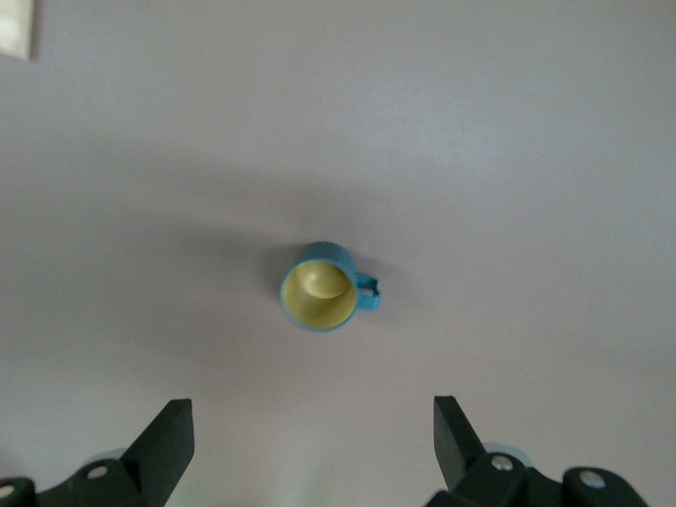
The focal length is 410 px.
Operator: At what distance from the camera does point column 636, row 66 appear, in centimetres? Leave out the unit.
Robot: 44.4
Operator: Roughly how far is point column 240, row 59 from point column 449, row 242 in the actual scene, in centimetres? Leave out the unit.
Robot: 32.5
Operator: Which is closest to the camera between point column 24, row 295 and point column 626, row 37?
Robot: point column 626, row 37
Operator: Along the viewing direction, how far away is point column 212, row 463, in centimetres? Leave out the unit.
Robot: 59.3
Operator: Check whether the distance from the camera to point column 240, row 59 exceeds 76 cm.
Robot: No
